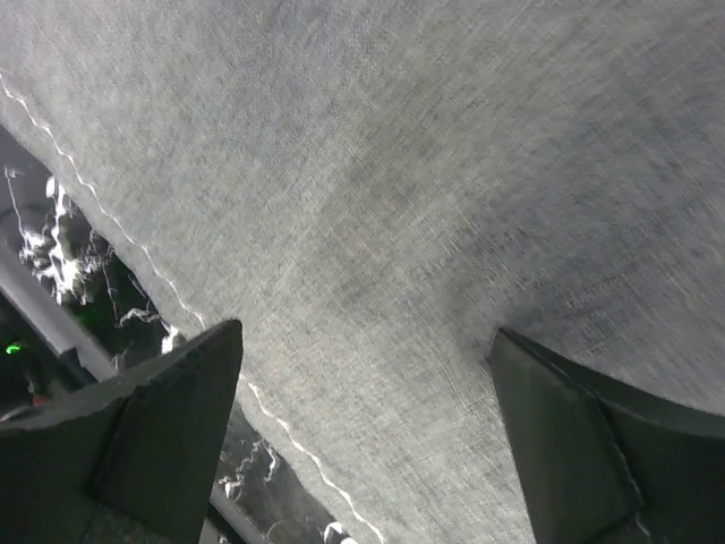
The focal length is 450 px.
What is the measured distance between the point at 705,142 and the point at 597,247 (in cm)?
3.6

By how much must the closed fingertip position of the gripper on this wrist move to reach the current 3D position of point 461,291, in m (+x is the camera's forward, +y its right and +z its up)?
(0.004, 0.034, 0.014)

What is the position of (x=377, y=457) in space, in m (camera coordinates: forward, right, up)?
(0.200, 0.005, -0.082)

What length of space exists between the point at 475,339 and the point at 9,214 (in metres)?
0.32

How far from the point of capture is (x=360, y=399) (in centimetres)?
19.4

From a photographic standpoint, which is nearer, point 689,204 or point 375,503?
point 689,204

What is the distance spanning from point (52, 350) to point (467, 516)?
311 mm

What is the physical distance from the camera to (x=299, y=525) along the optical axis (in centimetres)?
25.0

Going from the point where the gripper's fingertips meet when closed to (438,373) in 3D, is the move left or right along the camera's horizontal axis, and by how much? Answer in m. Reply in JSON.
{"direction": "right", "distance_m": 0.029}

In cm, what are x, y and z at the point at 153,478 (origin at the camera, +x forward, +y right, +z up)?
(9.0, -4.4, -4.1)

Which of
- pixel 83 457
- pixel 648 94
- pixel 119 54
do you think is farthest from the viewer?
pixel 119 54

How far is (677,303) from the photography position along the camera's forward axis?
4.81 inches

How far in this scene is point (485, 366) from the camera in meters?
0.16

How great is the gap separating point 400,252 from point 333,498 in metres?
0.14

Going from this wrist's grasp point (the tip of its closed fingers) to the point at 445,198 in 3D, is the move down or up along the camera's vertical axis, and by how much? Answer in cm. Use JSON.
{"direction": "up", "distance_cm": 4.5}

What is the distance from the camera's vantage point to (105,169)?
8.95 inches

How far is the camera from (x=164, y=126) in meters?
0.20

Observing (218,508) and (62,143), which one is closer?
(62,143)

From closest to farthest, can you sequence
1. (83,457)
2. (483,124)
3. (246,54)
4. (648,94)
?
1. (83,457)
2. (648,94)
3. (483,124)
4. (246,54)

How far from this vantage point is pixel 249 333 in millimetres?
214

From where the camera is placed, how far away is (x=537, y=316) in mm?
143

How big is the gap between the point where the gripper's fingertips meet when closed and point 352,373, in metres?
0.05

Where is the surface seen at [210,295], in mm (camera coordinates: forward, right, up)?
(220, -78, -9)

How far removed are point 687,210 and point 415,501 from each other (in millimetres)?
158

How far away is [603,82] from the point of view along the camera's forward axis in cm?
11.4

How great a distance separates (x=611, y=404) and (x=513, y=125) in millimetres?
82

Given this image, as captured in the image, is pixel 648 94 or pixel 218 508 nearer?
pixel 648 94
